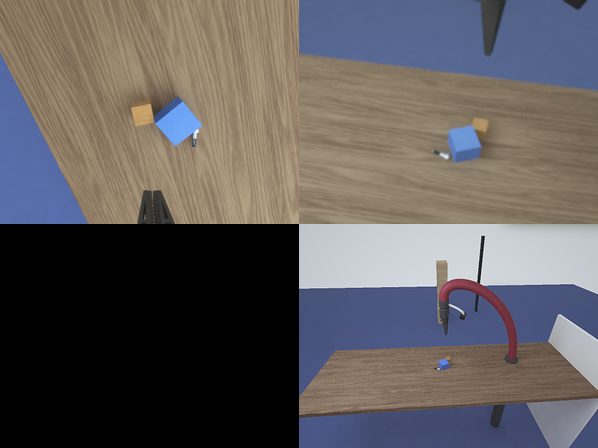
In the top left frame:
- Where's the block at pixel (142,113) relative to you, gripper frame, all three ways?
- 3 millimeters to the left, 2 millimeters up and 193 millimeters forward to reach the block at pixel (142,113).
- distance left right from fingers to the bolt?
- 91 millimeters to the right, roughly.
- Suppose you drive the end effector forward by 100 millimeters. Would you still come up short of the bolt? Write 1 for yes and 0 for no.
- 1
